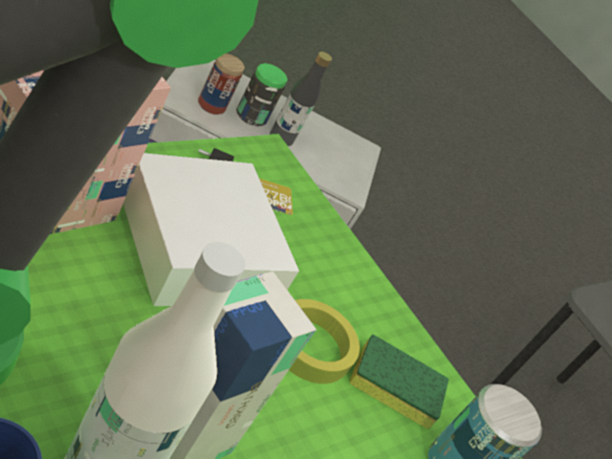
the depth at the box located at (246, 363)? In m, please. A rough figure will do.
0.70 m
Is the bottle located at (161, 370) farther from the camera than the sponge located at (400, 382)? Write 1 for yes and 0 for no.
0
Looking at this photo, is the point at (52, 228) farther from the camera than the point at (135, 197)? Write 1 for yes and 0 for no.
0
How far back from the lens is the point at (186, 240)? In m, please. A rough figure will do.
0.94 m
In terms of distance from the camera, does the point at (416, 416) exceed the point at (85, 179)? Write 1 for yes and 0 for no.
1
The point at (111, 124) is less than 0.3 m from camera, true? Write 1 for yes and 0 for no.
0
